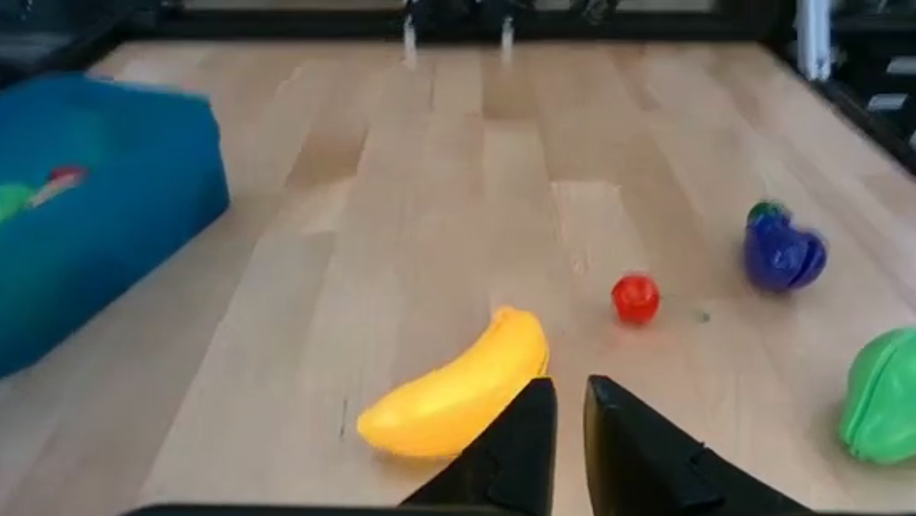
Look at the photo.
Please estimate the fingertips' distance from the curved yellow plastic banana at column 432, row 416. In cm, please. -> 11.3
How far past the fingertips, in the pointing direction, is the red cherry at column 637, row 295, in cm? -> 16.5
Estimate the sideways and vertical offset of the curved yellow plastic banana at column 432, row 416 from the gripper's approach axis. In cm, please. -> 4.5 left; 5.7 down
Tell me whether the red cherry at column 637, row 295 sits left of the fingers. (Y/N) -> N.
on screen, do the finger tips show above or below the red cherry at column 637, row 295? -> Below.
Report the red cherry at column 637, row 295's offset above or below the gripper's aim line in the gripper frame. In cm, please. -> 3.3 down
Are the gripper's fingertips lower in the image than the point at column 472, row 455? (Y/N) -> N.
